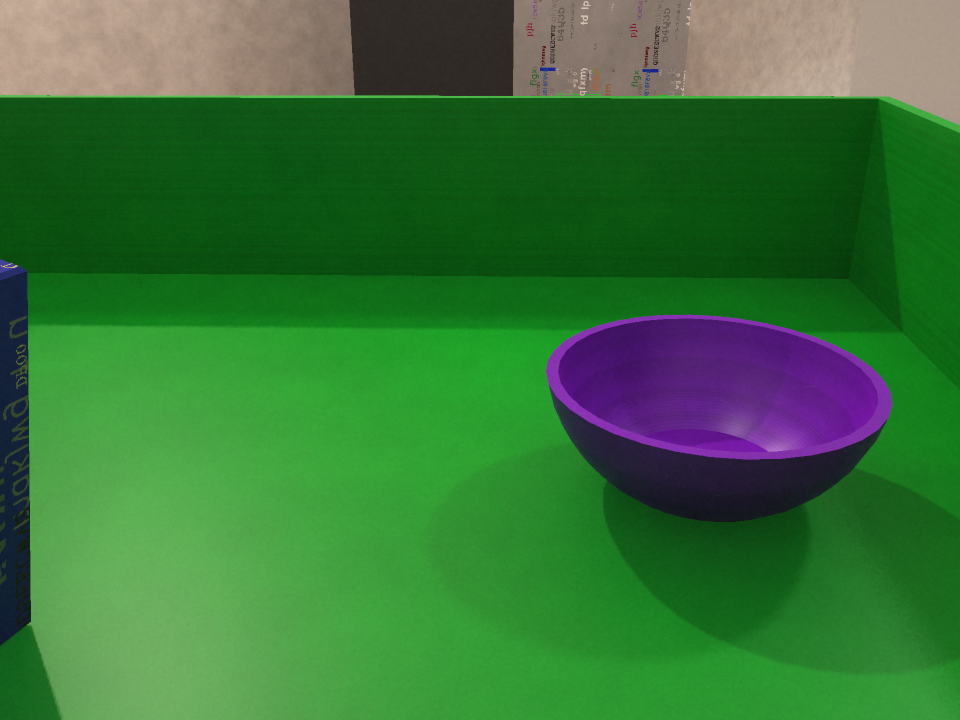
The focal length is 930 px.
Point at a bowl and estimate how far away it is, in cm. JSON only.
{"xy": [716, 409], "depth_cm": 25.8}
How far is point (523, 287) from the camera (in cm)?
37.4
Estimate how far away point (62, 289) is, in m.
0.373
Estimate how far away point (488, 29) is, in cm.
275.9
